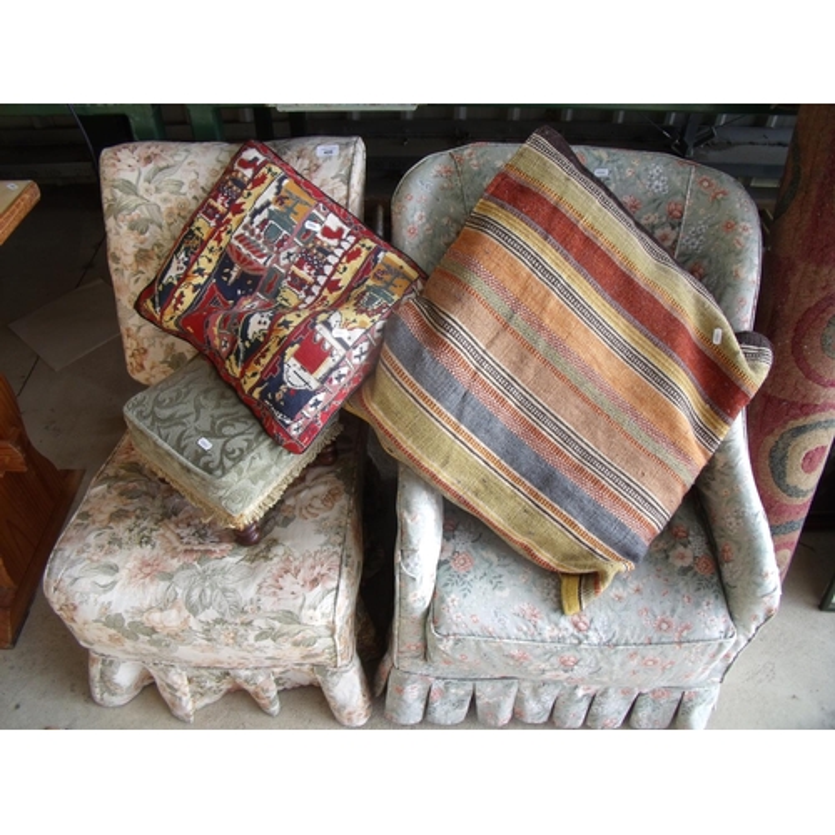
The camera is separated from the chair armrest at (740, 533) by 1.72m.
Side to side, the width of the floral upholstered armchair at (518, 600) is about 0.58m.
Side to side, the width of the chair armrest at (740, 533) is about 0.08m.
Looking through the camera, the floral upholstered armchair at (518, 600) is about 1.74m away.
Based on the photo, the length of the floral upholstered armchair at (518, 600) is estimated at 0.89m.
